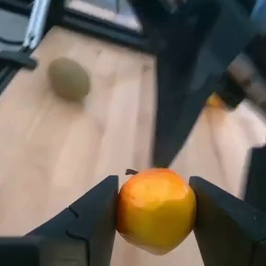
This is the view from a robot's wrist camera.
Prompt: how wide would u say the tiny orange fruit at pixel (155, 209) is
A: 6 centimetres
B: 3 centimetres
Response: B

